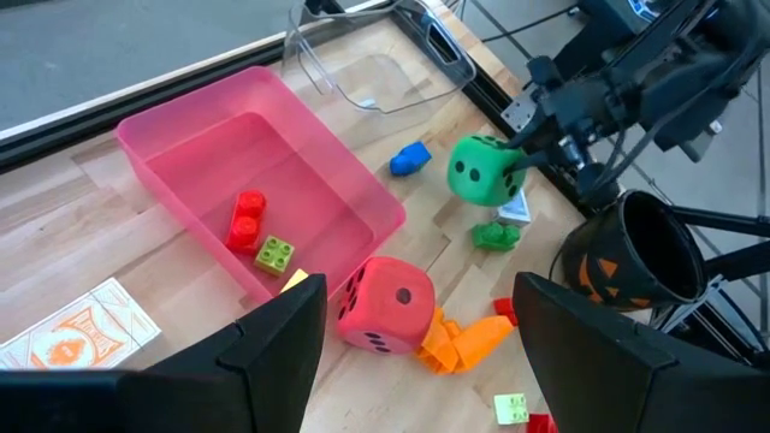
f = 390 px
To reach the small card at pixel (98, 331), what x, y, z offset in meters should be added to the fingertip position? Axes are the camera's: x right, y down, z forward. -0.252, 0.074, 0.212
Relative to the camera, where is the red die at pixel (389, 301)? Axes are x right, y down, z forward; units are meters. 0.001, 0.080, 0.383
